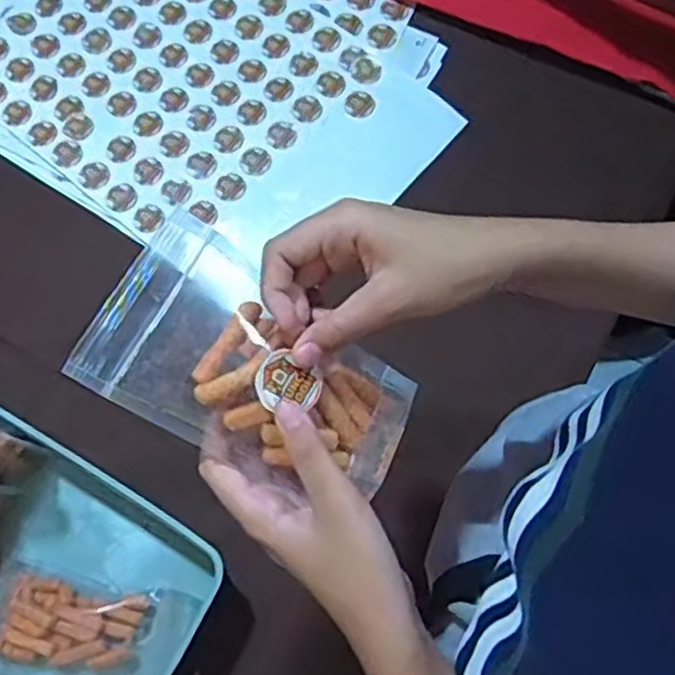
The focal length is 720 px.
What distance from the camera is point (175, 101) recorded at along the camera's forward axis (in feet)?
2.52

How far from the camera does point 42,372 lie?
2.591 feet

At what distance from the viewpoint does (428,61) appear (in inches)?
30.68

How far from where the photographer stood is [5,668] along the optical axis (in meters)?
0.59

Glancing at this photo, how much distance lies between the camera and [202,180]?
2.408 ft

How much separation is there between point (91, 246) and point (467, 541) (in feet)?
1.80

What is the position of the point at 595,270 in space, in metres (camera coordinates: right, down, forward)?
(0.133, -0.035, 0.372)

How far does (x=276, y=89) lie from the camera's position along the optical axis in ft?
2.51

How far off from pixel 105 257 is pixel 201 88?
21.8 cm

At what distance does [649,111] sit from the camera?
75.6cm

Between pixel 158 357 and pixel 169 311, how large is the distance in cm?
2.2

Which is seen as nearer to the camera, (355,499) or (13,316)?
(355,499)

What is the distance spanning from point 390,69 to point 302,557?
583mm

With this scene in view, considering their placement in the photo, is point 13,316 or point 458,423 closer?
point 458,423

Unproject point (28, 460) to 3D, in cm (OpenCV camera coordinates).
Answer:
(-26.6, 10.6, 62.2)

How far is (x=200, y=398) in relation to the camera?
13.62 inches

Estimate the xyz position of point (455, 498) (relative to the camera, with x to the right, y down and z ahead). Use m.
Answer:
(0.092, 0.125, 0.564)

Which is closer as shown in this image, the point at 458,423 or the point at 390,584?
the point at 390,584

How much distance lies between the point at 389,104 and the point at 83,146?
0.32m

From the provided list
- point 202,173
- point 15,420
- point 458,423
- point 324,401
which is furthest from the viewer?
point 202,173

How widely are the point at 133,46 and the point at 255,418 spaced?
0.59 metres

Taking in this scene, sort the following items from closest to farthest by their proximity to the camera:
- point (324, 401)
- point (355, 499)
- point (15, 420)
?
point (355, 499) < point (324, 401) < point (15, 420)

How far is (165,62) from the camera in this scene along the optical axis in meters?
0.78
